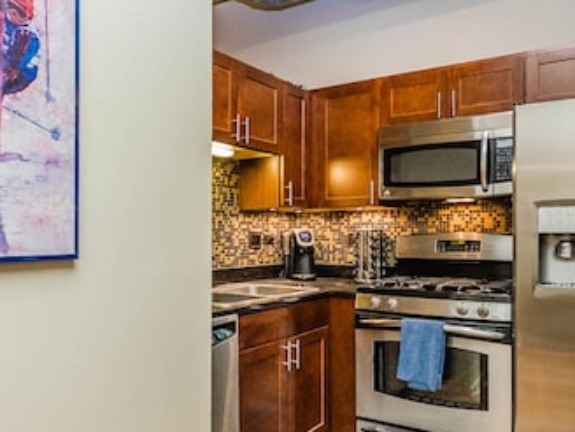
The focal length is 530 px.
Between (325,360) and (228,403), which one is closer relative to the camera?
(228,403)

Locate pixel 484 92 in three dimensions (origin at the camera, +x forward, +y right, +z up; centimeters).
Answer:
(298, 107, 67)

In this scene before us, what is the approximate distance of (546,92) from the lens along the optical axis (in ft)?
9.19

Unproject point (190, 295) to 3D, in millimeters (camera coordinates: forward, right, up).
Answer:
(1532, -282, -233)

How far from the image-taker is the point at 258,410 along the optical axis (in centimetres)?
257

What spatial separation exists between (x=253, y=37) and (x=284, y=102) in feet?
3.77

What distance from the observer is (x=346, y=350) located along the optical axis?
3059 millimetres

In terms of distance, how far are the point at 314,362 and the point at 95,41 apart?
2.20m

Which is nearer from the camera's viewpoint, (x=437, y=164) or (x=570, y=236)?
(x=570, y=236)

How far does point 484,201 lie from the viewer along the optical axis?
10.8ft

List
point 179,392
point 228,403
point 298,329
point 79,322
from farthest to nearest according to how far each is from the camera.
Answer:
point 298,329 > point 228,403 > point 179,392 > point 79,322

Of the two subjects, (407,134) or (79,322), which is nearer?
(79,322)

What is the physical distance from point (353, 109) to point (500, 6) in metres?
1.07

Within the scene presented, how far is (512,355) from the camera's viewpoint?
2543 mm

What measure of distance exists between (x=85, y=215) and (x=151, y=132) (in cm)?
31

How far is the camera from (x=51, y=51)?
1.16 meters

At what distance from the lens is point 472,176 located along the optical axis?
2905mm

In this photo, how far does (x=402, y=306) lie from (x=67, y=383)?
6.54ft

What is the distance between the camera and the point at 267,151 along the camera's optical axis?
10.6 feet

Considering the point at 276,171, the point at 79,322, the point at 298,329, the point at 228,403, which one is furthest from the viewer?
the point at 276,171

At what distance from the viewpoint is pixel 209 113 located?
164 cm

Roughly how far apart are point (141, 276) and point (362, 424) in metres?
2.03

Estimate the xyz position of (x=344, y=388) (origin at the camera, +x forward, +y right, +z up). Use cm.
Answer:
(304, 33, -100)
